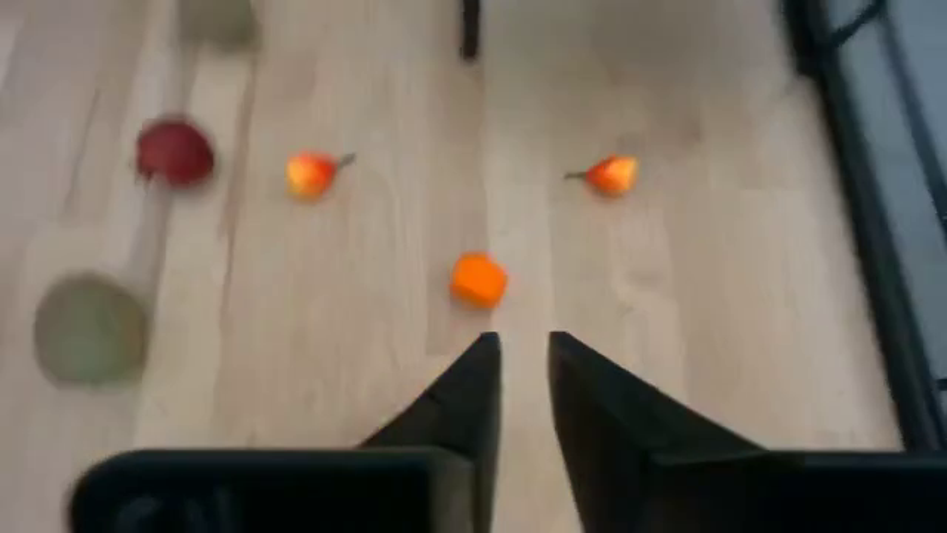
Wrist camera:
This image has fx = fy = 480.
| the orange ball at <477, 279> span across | 0.04 metres |
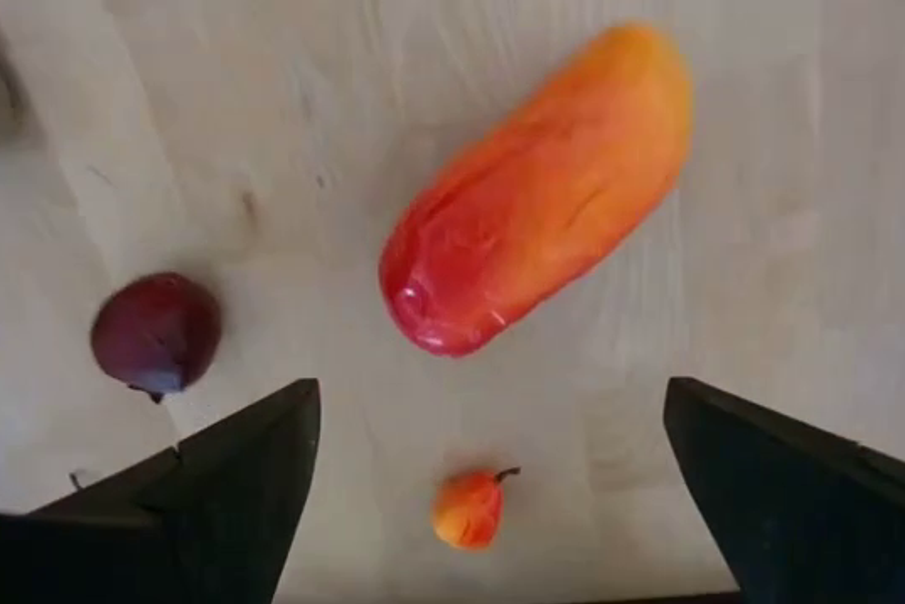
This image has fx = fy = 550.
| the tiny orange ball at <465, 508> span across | 0.03 metres |
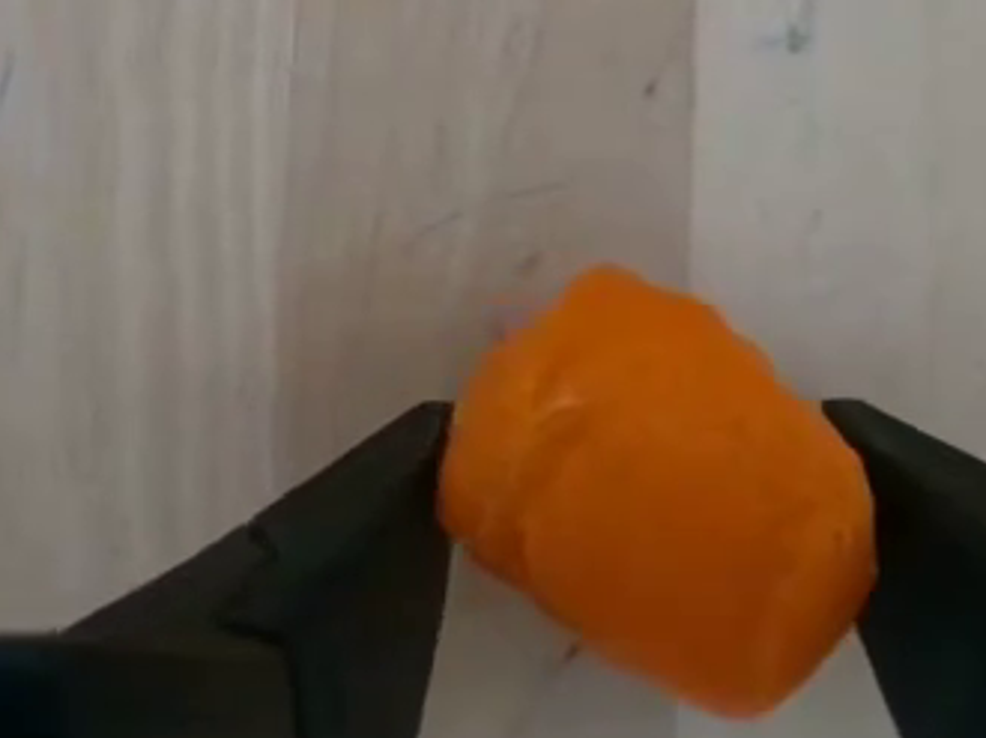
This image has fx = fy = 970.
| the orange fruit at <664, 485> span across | 0.04 metres |
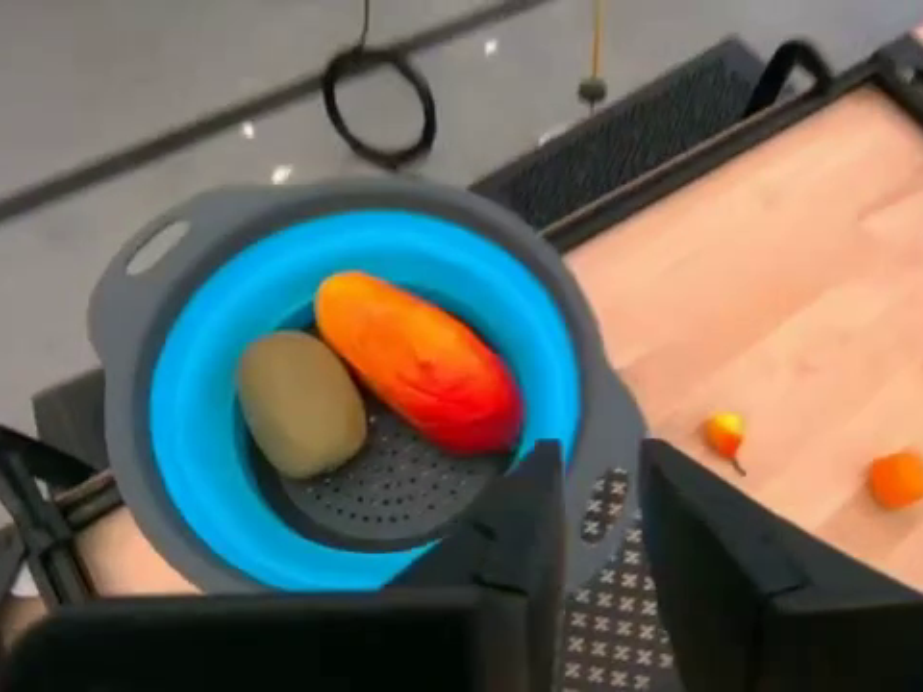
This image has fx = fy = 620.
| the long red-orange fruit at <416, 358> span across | 0.05 metres |
